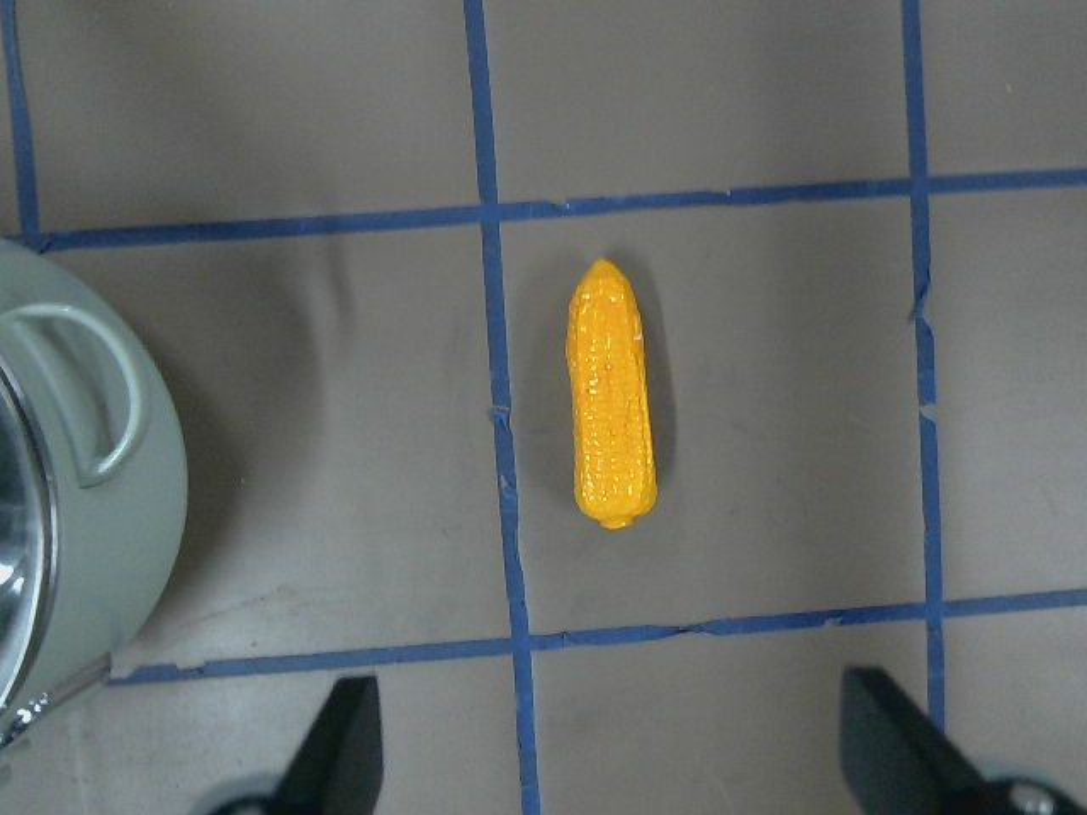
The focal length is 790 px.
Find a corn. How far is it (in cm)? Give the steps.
Location: (605, 347)
Edge pixels: (595, 262), (619, 526)
Apparent size = √((619 - 595)² + (526 - 262)²) = 265 px
Real size ≈ 13.6 cm
Distance = focal length · real size / apparent size = 790 · 13.6 / 265 = 40.5 cm
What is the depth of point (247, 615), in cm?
43.1
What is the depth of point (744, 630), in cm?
44.4
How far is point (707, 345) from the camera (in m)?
0.431
